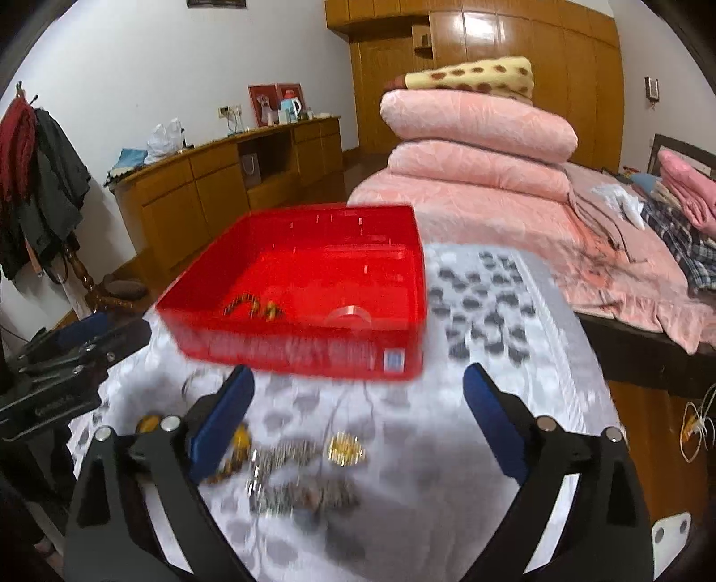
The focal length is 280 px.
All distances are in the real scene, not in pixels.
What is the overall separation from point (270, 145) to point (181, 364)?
221.2 cm

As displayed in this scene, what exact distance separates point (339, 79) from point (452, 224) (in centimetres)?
344.8

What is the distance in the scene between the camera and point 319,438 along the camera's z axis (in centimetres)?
17.9

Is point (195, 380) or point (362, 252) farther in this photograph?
point (362, 252)

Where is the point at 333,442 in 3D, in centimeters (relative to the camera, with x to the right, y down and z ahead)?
(-1.9, 10.6, 17.5)

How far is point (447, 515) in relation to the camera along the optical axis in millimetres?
124

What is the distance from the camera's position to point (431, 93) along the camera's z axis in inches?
26.36

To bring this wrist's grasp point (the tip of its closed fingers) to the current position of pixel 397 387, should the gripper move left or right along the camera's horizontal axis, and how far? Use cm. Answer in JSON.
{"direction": "right", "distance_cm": 2.9}

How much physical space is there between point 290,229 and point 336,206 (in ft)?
0.25

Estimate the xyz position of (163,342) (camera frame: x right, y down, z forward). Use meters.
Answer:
(-0.234, 0.058, 0.263)

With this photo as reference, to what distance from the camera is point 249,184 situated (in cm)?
172.2

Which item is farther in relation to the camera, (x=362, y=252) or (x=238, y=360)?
(x=362, y=252)

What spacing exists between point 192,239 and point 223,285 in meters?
1.39

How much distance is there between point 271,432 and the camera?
183 millimetres

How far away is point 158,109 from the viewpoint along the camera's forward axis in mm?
1179

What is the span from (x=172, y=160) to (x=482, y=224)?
1519mm

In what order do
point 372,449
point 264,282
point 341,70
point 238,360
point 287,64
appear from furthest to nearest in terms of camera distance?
point 341,70 > point 287,64 > point 264,282 > point 238,360 > point 372,449

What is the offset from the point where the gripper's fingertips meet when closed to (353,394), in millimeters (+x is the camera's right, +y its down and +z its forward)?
(-6, 43, 79)

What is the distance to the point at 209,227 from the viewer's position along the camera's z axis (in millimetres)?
1494

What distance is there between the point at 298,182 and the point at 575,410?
7.487ft

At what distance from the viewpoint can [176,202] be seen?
1232 mm

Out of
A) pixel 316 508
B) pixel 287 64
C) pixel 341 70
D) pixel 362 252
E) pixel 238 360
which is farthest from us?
pixel 341 70

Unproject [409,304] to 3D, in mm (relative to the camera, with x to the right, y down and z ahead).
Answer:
(53, 11, 290)

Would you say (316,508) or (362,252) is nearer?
(316,508)

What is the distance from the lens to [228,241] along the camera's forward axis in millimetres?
335

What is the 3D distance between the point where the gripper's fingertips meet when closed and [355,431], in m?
0.08

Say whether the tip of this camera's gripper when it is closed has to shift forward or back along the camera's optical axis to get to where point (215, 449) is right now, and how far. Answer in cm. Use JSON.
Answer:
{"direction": "back", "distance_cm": 6.0}
